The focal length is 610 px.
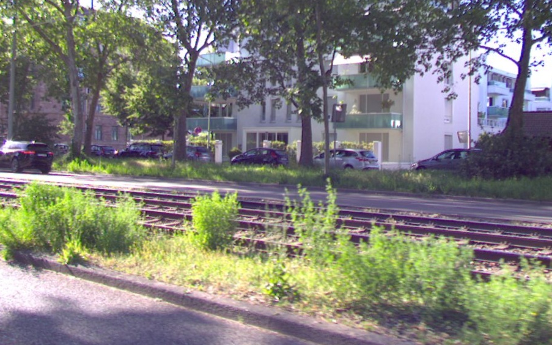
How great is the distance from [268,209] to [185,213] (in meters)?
2.12

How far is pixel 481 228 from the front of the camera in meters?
11.5

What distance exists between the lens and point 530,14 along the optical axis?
25075mm

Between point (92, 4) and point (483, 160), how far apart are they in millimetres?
32110

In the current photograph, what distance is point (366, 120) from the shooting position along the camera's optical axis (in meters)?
44.5

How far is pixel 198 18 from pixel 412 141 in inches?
728

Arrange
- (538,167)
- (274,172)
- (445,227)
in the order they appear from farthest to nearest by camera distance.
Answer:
(274,172) → (538,167) → (445,227)

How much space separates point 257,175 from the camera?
26535mm

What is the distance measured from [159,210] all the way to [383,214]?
200 inches

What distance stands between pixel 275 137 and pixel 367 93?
849 centimetres

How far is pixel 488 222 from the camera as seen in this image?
1131 cm

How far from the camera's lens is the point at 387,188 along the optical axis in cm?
2170

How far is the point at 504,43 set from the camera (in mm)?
23087

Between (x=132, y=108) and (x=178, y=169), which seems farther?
(x=132, y=108)

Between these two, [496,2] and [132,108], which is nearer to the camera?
[496,2]

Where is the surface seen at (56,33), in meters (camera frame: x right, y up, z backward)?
(-12.71, 7.81, -34.76)

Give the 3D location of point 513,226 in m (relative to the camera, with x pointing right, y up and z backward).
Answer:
(4.26, -0.93, -11.04)

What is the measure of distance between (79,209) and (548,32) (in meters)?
20.5

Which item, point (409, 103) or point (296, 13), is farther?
point (409, 103)

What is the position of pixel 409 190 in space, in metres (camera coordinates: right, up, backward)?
(4.53, -0.57, -20.84)

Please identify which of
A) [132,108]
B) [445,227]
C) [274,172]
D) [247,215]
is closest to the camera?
[445,227]

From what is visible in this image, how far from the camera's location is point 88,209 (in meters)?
8.00

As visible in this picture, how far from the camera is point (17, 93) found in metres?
50.9
